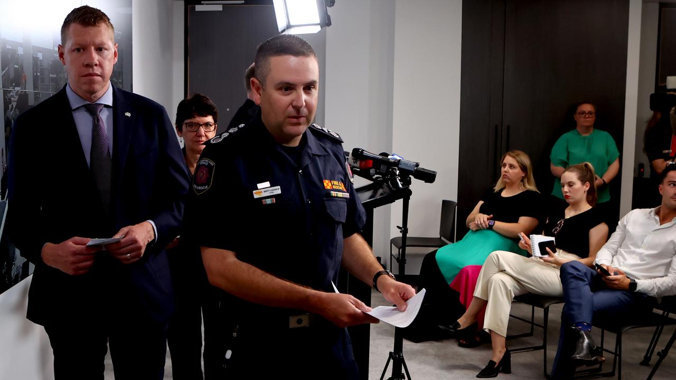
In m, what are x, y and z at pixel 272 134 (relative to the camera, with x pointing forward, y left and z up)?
(1.43, 0.16, 0.14)

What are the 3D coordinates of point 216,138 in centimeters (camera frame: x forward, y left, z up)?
(147, 31, 13)

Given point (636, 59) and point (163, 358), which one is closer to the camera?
point (163, 358)

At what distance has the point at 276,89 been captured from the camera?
1356 millimetres

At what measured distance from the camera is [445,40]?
17.4 ft

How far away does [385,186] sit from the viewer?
7.23 ft

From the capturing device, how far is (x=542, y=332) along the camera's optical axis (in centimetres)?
405

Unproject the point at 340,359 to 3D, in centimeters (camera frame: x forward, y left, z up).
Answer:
(143, -1, -42)

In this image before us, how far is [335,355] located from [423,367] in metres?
2.11

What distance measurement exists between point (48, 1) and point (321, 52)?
3458 millimetres

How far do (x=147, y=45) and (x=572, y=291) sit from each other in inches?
137

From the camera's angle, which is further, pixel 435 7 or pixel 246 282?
pixel 435 7

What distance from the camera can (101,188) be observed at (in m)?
1.81

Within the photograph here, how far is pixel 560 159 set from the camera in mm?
5035

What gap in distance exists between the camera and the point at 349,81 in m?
5.57

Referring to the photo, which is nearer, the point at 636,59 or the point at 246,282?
the point at 246,282

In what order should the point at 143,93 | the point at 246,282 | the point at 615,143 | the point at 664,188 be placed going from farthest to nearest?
1. the point at 615,143
2. the point at 143,93
3. the point at 664,188
4. the point at 246,282

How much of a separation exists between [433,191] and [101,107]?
3.94 meters

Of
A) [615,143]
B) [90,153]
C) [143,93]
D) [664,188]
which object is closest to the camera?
[90,153]

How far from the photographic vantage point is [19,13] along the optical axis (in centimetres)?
215

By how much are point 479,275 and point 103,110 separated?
2544 millimetres

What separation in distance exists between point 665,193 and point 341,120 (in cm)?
305

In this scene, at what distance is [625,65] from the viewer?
5.21m
